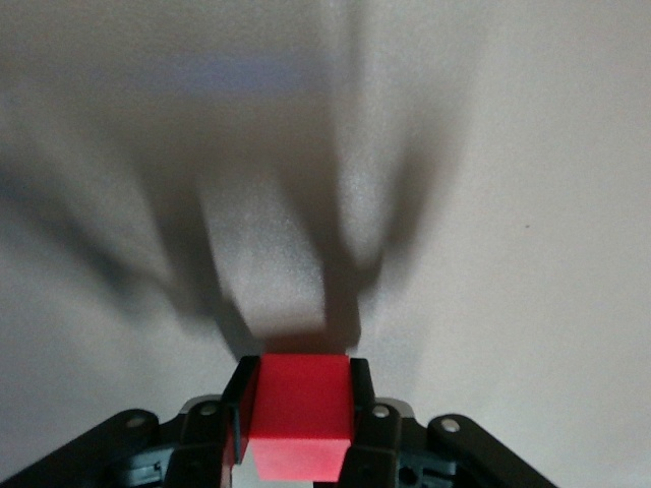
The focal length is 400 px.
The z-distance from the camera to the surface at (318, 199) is twelve centimetres.
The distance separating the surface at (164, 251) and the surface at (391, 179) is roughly seven centimetres.
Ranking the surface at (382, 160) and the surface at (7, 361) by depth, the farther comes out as the surface at (7, 361).
